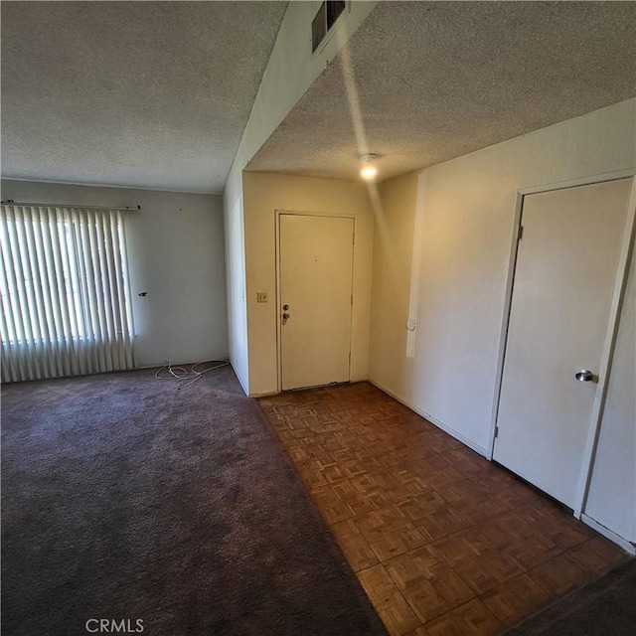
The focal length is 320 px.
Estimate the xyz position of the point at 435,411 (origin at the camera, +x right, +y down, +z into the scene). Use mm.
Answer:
(1092, 871, 3010)

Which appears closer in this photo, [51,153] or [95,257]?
[51,153]

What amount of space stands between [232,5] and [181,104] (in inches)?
35.1

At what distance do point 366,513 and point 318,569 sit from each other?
469 mm

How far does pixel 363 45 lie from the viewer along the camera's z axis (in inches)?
45.8

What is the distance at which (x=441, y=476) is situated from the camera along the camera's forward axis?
230 cm

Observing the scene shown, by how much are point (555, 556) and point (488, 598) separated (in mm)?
516

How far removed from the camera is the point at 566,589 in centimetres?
151

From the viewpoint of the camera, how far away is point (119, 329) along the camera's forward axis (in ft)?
14.1

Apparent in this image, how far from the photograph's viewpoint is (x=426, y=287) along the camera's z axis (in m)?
3.02

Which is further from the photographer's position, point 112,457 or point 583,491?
point 112,457

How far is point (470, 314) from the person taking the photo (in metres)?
2.59

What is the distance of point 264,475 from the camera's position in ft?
7.48

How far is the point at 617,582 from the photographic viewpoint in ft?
5.08

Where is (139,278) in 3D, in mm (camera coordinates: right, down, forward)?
(-2384, -525, 4340)

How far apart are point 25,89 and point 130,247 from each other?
8.08ft

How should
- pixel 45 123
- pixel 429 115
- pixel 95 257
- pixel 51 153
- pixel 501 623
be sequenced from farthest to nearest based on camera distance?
pixel 95 257 → pixel 51 153 → pixel 45 123 → pixel 429 115 → pixel 501 623

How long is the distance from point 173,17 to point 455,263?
236cm

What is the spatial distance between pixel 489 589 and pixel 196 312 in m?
4.33

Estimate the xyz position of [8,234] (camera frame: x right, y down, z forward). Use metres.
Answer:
(-3.53, -0.96, 3.70)

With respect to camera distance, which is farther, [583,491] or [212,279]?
[212,279]

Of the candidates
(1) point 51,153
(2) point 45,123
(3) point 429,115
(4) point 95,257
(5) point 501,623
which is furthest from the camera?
(4) point 95,257

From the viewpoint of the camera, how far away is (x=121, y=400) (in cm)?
348
